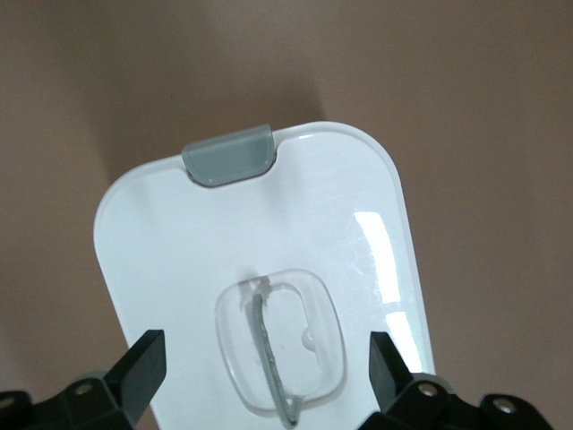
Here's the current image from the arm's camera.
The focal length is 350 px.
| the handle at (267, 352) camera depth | 28cm |
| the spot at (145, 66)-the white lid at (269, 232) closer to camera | the white lid at (269, 232) |
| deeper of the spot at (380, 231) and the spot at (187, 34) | the spot at (187, 34) |
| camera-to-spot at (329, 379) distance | 29cm |
